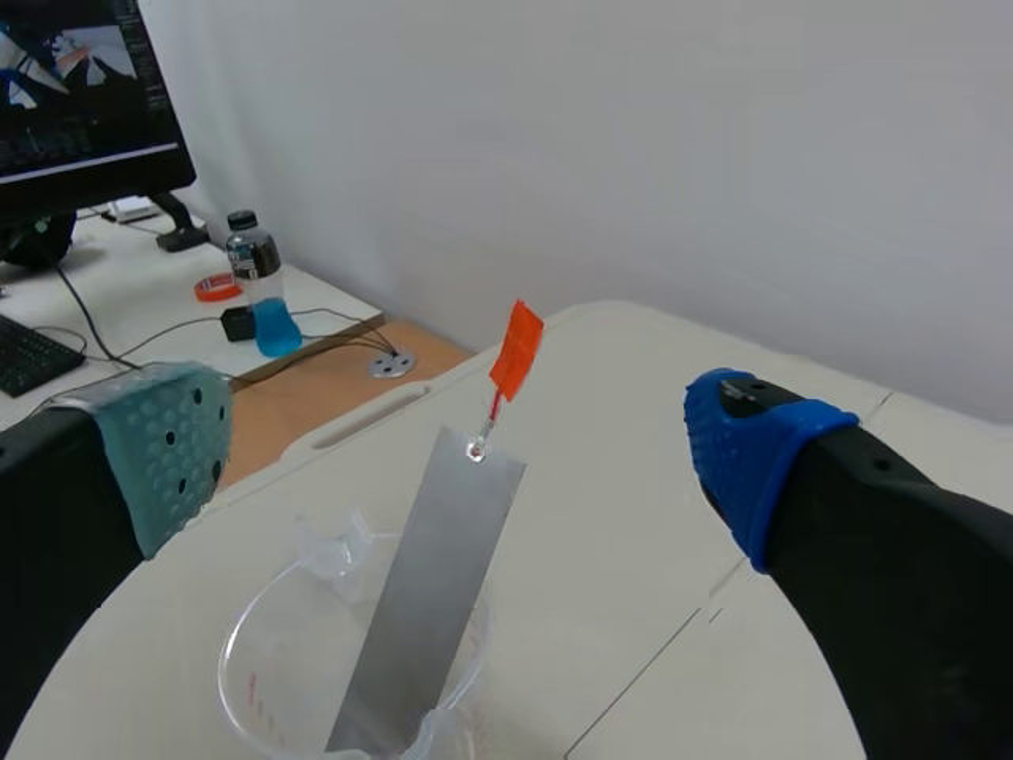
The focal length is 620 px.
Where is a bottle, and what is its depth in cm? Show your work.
Position in the image: (250, 249)
Endpoints: (240, 211), (284, 355)
Span in the image = sqrt((284 - 240)^2 + (355 - 211)^2) = 151 px
Physical span: about 22.3 cm
Distance from the camera = focal length * physical span / span in the image = 620 * 22.3 / 151 = 91.6 cm
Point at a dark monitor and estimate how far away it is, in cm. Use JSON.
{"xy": [89, 127], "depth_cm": 107.9}
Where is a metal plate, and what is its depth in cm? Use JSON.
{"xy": [462, 505], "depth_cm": 23.5}
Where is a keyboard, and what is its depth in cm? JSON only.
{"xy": [34, 360], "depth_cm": 96.8}
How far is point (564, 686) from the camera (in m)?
0.286
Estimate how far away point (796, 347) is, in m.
0.562
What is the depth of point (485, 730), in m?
0.269
